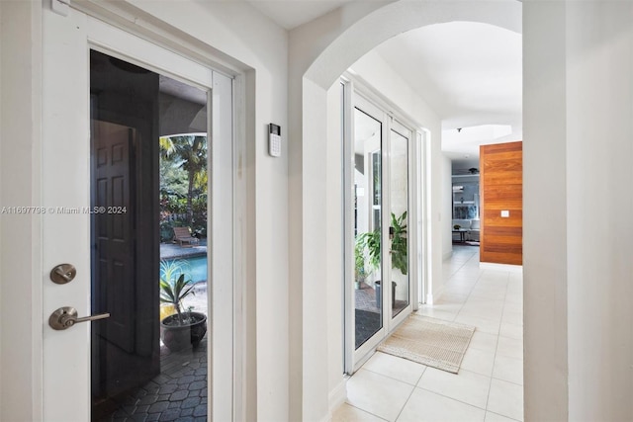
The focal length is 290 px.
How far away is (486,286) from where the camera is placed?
16.0ft

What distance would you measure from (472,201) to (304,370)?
11.7 meters

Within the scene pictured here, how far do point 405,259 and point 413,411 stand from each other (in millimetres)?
1954

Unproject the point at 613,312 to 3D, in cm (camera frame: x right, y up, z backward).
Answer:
(101, -35, -97)

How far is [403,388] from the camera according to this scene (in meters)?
2.18

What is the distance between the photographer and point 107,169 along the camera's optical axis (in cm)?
112

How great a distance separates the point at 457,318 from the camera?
3492 millimetres

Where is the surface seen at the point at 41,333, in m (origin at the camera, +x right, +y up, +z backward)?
(-0.88, -0.39, -0.92)

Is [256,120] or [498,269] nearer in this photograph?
[256,120]

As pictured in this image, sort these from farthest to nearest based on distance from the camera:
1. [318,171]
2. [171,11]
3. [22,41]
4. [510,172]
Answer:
[510,172], [318,171], [171,11], [22,41]

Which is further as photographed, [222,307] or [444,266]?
[444,266]

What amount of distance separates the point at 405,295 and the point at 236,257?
111 inches

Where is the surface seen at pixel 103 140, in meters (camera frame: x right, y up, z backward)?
(-0.83, 0.27, -1.11)

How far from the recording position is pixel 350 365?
2367 millimetres

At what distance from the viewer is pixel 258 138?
4.96 feet

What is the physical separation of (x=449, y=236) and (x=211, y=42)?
8.61 m

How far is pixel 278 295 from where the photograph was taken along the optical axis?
1646 millimetres

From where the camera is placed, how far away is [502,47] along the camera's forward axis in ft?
8.18

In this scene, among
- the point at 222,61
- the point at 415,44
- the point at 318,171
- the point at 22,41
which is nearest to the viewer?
the point at 22,41

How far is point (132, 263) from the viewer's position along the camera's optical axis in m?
1.22

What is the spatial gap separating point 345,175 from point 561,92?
1484mm

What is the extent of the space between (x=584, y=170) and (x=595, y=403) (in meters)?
0.80
